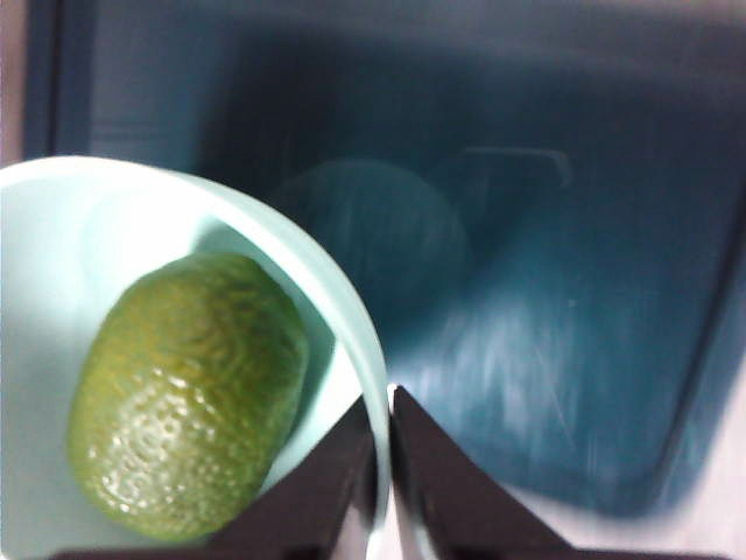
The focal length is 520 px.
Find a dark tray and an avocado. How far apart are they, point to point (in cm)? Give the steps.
Dark tray: pixel (558, 293), depth ≈ 17.5 cm
Avocado: pixel (187, 397), depth ≈ 11.3 cm
Difference in the image plane ≈ 10.3 cm
Depth difference = 17.5 − 11.3 = 6.2 cm
Straight-line distance = √(difference in the image plane² + depth difference²) = √(10.3² + 6.2²) = 12.0 cm
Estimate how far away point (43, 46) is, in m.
0.195
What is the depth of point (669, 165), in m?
0.161
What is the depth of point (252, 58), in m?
0.183
